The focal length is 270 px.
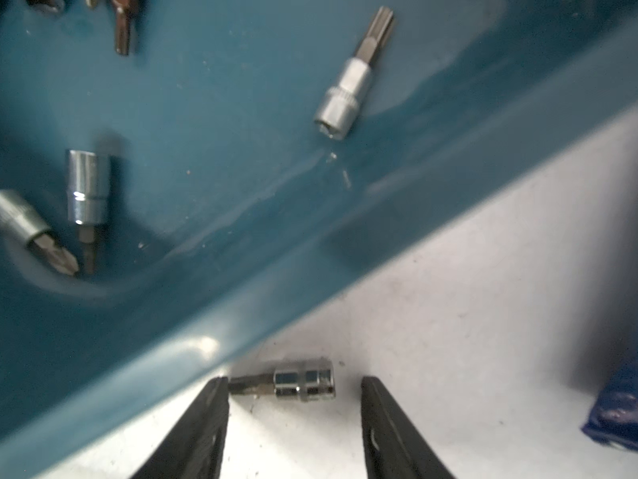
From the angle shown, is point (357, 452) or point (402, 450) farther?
point (357, 452)

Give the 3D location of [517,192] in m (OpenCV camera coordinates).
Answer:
(0.061, -0.013, 0.089)

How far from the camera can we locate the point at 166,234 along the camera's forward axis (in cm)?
8.6

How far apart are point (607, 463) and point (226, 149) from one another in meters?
0.163

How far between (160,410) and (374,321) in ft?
0.284

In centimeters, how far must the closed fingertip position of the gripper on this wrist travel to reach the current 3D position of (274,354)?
1.5

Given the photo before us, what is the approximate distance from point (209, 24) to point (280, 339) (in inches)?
3.83

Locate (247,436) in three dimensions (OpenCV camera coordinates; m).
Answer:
(-0.027, 0.069, 0.099)

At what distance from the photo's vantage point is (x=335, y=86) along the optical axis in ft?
0.257

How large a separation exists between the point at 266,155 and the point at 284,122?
0.037 ft

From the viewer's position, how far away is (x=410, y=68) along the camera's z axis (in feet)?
0.274

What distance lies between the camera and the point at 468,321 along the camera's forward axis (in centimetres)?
9.5

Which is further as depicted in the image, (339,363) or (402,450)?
(339,363)

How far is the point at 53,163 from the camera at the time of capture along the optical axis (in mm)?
82

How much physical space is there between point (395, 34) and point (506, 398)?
117mm

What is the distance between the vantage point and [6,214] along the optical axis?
7.8 cm

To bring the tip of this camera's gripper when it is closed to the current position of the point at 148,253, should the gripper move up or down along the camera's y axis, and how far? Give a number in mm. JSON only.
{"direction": "up", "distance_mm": 46}

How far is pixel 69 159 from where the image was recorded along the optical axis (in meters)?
0.074

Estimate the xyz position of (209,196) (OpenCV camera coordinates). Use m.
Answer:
(-0.036, -0.013, 0.085)

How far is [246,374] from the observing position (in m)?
0.096

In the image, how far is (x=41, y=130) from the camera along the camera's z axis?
81 mm

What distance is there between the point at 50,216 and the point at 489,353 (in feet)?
0.513

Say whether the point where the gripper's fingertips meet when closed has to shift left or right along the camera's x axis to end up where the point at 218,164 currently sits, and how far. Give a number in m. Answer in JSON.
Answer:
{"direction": "left", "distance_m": 0.025}

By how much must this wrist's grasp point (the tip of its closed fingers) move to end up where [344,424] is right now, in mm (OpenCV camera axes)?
(17, 12, 4)
